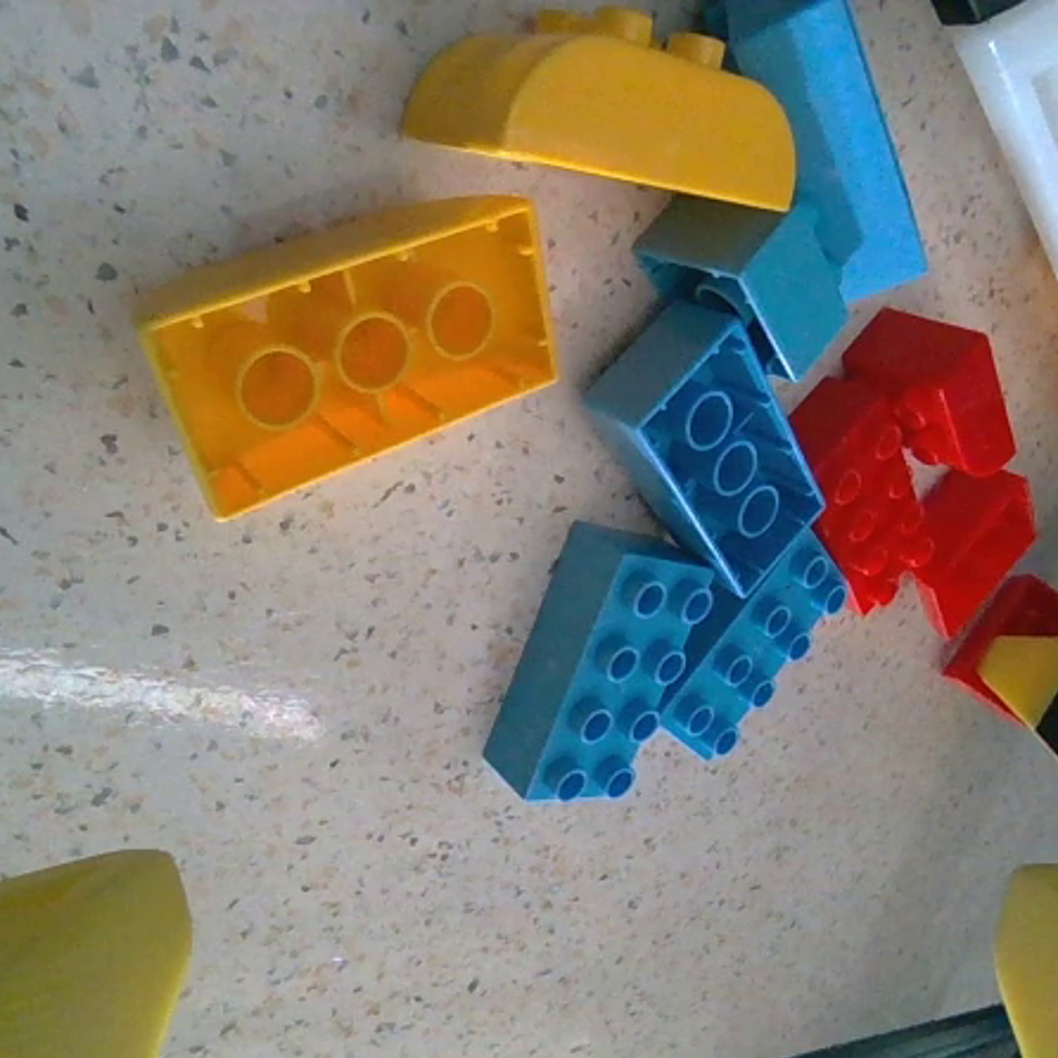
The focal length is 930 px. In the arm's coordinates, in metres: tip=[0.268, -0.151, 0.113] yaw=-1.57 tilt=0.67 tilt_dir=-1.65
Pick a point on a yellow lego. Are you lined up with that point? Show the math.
Yellow lego: at (309, 354)
Spot straight below the gripper: (234, 532)
Offset right in the picture ≈ 0.012 m
Offset up in the picture ≈ 0.034 m
Picture right, in the arm's axes = (cos(yaw), sin(yaw)) = (cos(-1.57), sin(-1.57)) = (0.001, -1.000)
Picture up, in the arm's axes = (-sin(yaw), cos(yaw)) = (1.000, 0.001)
Move = offset right × picture right + offset up × picture up = 0.012 × (0.001, -1.000) + 0.034 × (1.000, 0.001) = (0.034, -0.012) m
Goal = tip + move = (0.268, -0.151) + (0.034, -0.012) = (0.302, -0.163) m
Distance to move = √(0.034² + (-0.012)²) = 0.036 m
Lined up (within 0.02 m)? 0.036 ≥ 0.02, so no
